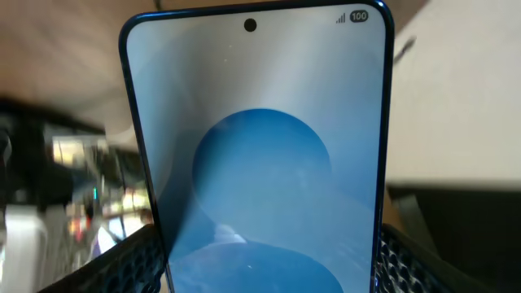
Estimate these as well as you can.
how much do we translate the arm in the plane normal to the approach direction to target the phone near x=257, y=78 0.000 m left; 0.057 m up
